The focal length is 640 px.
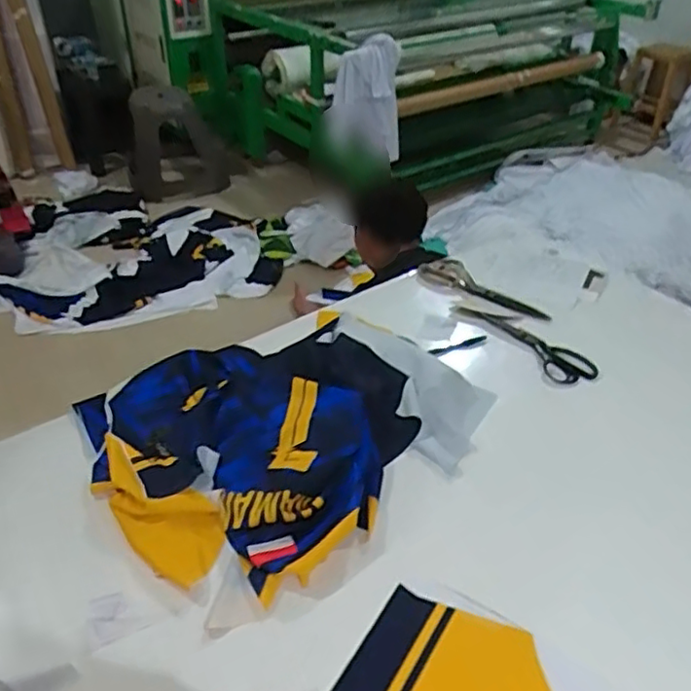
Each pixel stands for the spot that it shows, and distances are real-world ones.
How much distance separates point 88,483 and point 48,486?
50 mm

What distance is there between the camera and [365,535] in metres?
0.72

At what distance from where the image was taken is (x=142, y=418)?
0.83 metres

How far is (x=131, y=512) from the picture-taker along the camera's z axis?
2.348 feet

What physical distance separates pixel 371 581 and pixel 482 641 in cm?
12.6

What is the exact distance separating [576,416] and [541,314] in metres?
0.23

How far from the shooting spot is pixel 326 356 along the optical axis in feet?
2.99

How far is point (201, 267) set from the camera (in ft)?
8.46

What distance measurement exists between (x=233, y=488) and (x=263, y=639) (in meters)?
0.17

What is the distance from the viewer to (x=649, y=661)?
66.1cm

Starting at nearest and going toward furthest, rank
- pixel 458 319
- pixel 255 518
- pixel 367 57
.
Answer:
pixel 255 518, pixel 458 319, pixel 367 57

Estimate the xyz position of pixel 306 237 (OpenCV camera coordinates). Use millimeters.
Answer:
(-163, -445, 2669)

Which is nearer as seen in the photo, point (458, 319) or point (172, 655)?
point (172, 655)

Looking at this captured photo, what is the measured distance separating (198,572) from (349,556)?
16.4 cm

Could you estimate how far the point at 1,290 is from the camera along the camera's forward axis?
7.435 ft

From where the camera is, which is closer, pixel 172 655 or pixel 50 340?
pixel 172 655

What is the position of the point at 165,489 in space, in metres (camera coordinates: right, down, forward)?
(-0.206, 0.164, 0.738)

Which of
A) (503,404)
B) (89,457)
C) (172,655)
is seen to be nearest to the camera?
(172,655)

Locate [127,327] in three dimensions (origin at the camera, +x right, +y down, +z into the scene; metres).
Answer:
(-0.796, -0.066, 2.346)

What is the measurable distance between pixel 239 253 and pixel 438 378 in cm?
192.7

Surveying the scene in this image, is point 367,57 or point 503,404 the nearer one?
point 503,404

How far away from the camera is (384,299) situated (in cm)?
107.8

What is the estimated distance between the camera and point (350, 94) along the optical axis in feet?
8.39
